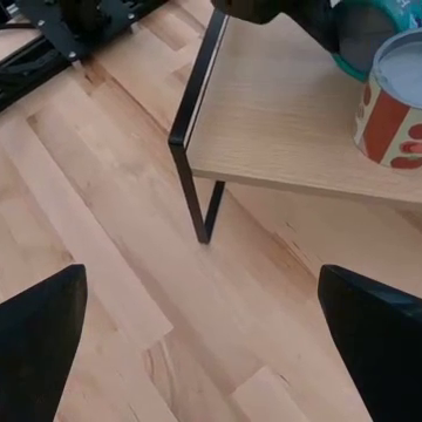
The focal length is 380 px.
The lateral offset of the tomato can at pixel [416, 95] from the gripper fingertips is 12.8 centimeters right.
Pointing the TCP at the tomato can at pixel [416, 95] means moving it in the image up.
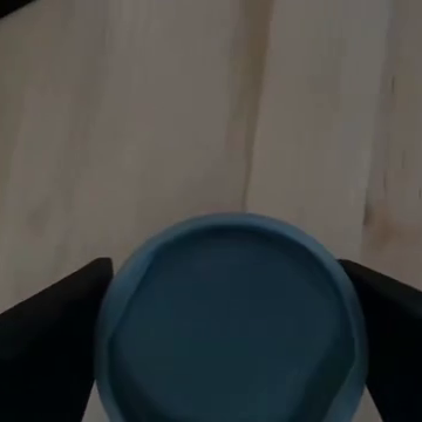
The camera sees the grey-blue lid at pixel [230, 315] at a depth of 9.4 centimeters.
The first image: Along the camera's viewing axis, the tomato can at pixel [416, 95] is 21.5 centimeters out.
